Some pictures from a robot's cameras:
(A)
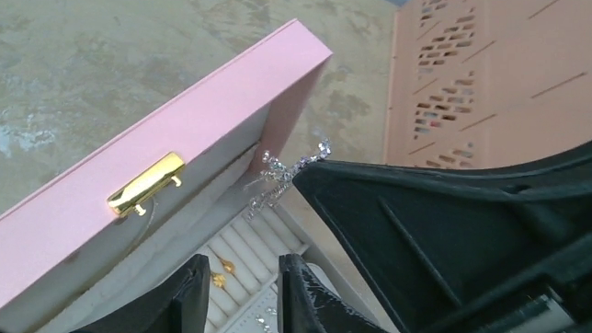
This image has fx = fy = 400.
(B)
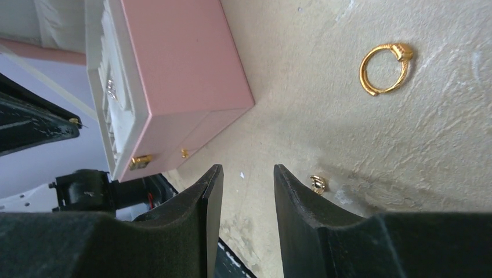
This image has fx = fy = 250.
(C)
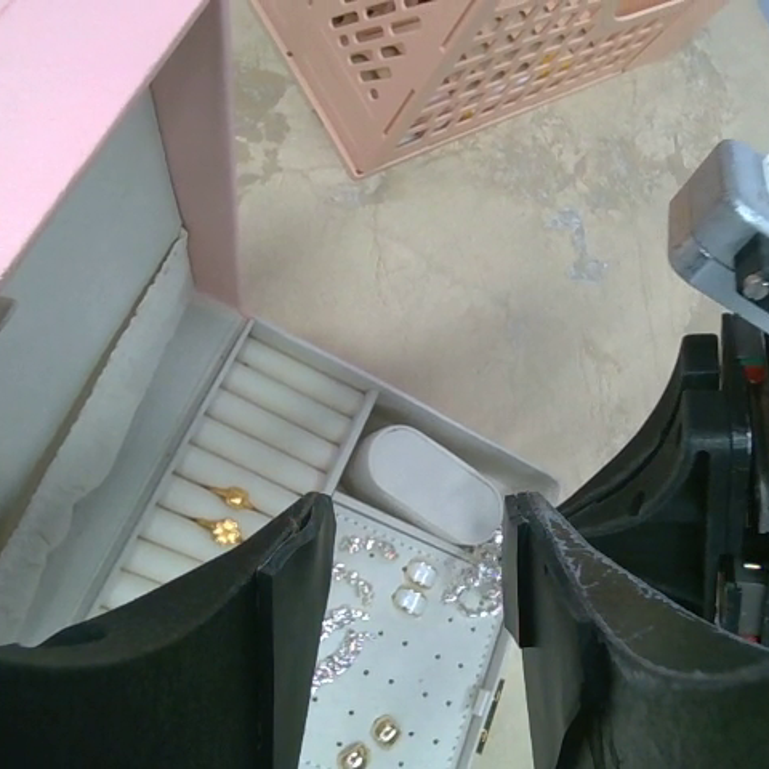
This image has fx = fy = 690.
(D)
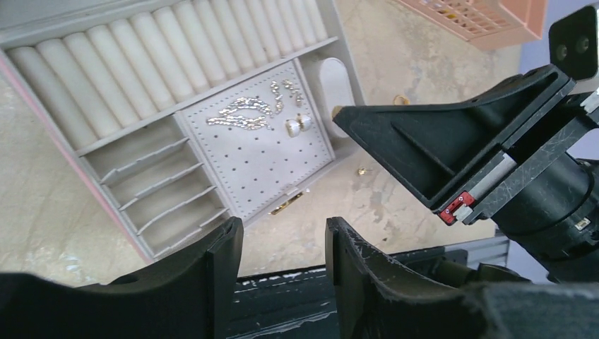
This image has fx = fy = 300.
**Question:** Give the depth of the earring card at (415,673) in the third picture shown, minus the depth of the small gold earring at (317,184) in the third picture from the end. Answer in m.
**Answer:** 0.14 m

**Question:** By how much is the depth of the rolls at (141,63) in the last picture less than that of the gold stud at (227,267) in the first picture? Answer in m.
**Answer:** 0.14 m

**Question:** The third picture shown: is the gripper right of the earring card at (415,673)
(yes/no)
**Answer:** Yes

